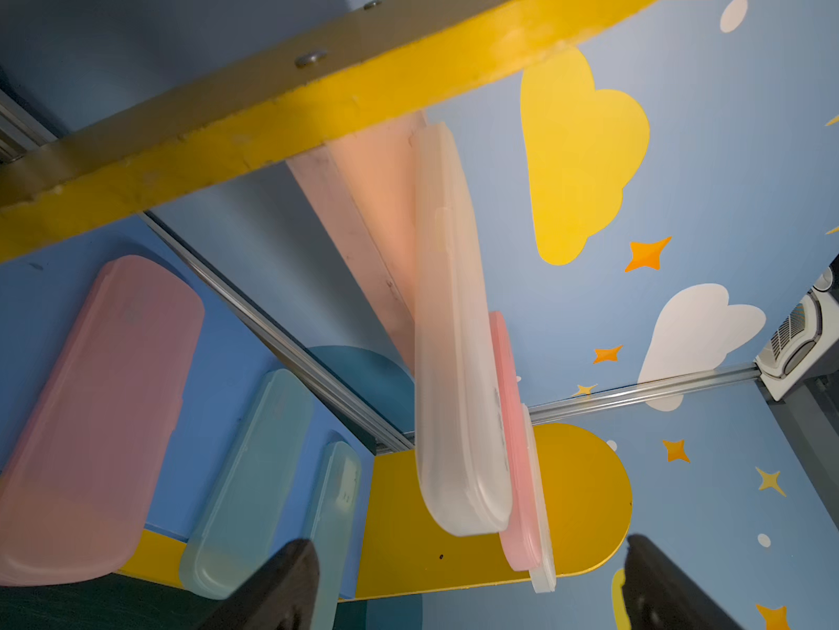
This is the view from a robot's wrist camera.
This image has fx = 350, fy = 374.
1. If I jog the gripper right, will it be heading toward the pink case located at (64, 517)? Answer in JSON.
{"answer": false}
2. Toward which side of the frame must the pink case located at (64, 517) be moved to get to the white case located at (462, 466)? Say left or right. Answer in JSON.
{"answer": "right"}
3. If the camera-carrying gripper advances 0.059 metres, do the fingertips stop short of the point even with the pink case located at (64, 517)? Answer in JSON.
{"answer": true}
